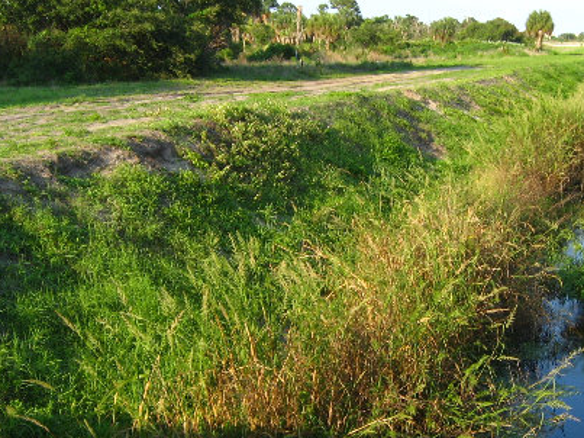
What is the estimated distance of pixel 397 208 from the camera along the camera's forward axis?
37.2 feet

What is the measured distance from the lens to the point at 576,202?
1703 cm

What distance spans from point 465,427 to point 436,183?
743 cm

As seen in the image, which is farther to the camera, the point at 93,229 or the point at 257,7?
the point at 257,7

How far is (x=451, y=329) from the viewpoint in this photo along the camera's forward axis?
6639mm

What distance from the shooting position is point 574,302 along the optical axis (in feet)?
35.9

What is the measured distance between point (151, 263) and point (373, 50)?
4643 centimetres

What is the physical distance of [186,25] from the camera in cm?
2949

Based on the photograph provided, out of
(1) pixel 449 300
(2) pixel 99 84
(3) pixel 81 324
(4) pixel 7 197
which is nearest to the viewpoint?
(1) pixel 449 300

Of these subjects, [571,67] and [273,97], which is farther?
[571,67]

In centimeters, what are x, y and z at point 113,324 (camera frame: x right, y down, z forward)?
(-150, 90, 769)

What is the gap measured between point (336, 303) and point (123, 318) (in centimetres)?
177

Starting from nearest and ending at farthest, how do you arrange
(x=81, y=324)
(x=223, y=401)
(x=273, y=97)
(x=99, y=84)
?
(x=223, y=401), (x=81, y=324), (x=273, y=97), (x=99, y=84)

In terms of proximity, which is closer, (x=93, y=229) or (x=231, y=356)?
(x=231, y=356)

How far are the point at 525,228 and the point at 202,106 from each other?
23.7 ft

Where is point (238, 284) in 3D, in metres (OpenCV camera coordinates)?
(-0.42, 0.53, 7.06)

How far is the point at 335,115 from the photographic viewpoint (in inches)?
689

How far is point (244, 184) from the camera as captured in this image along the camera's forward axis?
483 inches

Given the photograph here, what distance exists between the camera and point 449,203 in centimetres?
887

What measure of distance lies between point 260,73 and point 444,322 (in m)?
26.9

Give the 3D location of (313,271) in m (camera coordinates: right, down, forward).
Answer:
(0.18, 0.43, 7.11)

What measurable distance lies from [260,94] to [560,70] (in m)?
22.9

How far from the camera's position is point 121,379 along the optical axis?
6528mm
